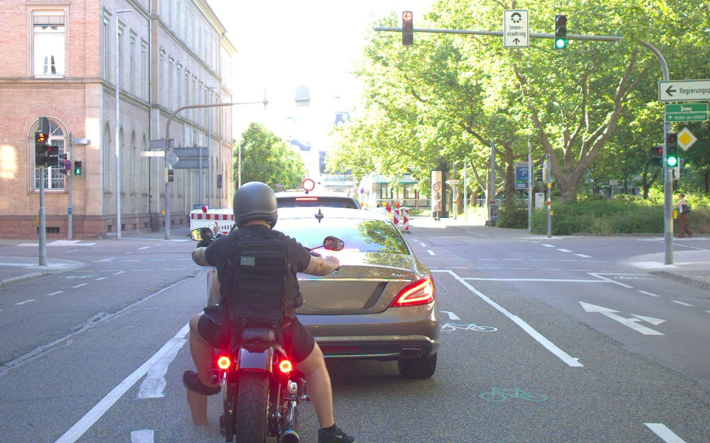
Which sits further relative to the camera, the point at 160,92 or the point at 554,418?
the point at 160,92

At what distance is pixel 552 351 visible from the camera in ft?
42.7

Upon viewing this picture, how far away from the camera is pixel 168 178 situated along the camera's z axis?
60.8 m

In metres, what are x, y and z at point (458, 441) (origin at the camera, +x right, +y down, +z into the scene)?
(0.65, 1.39, 8.16)

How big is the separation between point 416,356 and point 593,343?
453cm

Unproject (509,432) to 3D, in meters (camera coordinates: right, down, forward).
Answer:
(1.02, 1.39, 8.49)

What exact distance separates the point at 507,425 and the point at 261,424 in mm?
2513

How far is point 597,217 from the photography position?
5438 centimetres

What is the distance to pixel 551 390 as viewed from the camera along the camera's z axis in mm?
10253

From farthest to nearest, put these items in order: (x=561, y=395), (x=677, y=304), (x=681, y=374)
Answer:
1. (x=677, y=304)
2. (x=681, y=374)
3. (x=561, y=395)

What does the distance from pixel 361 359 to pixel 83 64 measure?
40.5 metres

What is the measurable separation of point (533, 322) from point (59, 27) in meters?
36.5

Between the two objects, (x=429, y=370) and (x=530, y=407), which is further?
(x=429, y=370)

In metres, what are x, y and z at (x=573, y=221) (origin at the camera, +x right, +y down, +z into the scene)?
(9.34, 0.01, 55.06)

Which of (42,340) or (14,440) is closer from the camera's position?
(14,440)

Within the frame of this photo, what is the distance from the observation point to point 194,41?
229ft

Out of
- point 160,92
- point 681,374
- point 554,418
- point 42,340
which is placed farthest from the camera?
point 160,92

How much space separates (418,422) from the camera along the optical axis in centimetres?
886

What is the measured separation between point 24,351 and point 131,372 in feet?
7.61

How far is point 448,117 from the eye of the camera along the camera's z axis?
2866 inches

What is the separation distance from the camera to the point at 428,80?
246 ft

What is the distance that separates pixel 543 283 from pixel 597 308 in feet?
17.3

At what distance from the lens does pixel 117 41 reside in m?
50.6
